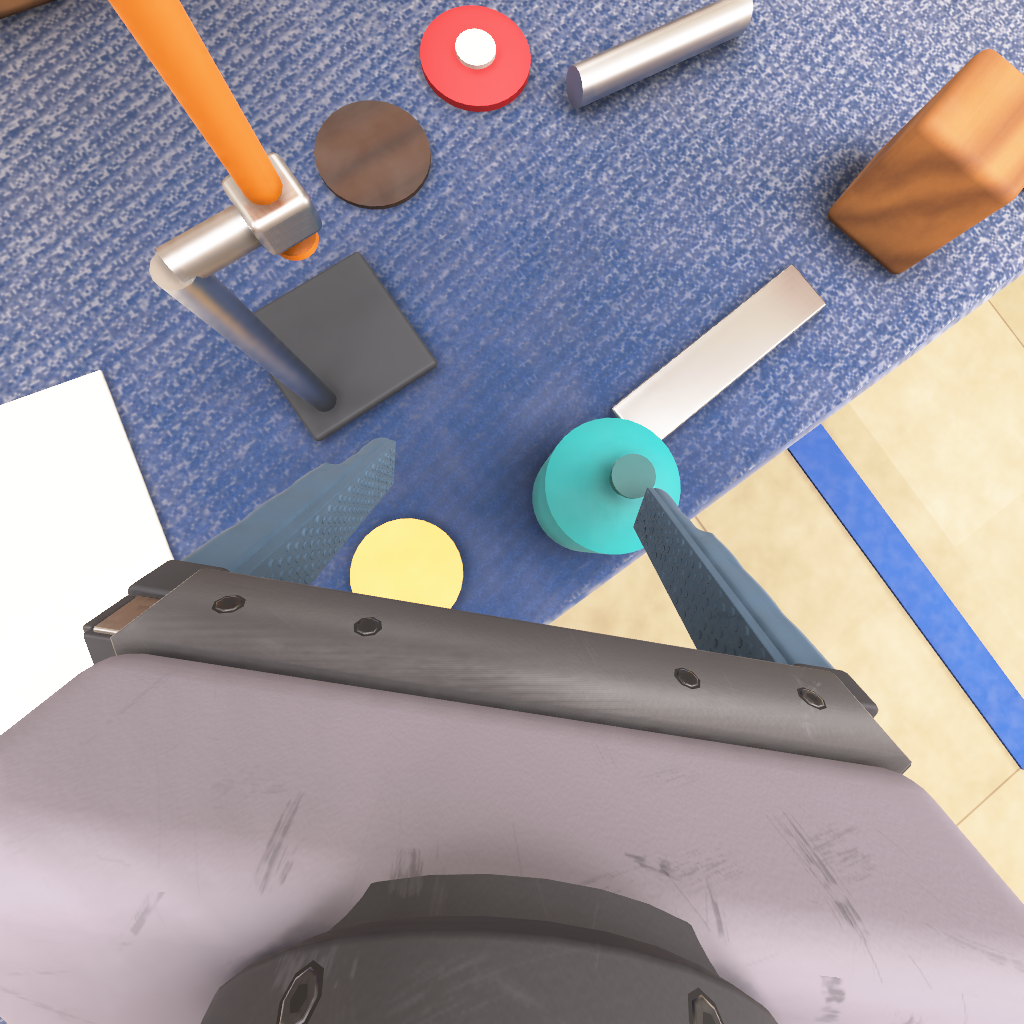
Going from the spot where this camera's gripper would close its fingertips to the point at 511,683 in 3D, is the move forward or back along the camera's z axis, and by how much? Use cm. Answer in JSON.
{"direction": "back", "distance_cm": 14.3}

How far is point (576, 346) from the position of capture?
351 millimetres

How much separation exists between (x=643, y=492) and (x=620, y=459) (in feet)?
0.075

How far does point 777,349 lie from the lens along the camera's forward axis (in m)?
0.363

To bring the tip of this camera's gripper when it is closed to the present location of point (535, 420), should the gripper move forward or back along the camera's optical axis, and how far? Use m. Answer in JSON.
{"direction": "forward", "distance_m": 0.136}

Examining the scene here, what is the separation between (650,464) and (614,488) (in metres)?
0.025

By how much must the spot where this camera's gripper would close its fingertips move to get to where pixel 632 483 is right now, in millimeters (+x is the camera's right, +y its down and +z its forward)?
(65, -2, 21)

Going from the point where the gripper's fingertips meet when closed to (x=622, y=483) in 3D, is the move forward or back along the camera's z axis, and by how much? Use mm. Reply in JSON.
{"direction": "forward", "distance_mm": 21}

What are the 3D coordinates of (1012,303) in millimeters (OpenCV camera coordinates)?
(1589, -662, 1270)

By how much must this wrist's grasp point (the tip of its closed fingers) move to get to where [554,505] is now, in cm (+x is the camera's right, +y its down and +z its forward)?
(2.4, 1.0, 5.3)

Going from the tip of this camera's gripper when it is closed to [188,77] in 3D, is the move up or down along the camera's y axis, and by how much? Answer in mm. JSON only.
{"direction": "up", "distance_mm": 115}

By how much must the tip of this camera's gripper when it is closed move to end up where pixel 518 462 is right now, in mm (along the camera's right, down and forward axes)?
(2, -28, 132)

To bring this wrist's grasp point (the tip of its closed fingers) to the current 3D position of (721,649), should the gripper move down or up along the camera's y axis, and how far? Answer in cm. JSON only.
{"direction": "down", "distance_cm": 5.5}

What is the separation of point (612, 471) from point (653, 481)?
0.080 feet

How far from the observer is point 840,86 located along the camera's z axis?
0.388 metres

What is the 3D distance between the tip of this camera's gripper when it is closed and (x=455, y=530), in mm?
137

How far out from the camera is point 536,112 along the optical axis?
0.366m

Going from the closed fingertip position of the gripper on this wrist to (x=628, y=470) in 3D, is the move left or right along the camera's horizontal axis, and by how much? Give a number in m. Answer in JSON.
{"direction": "right", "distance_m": 0.063}

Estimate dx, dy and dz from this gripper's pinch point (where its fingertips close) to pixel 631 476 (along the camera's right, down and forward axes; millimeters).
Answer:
(65, -7, 21)

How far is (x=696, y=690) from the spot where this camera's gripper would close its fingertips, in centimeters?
14.7
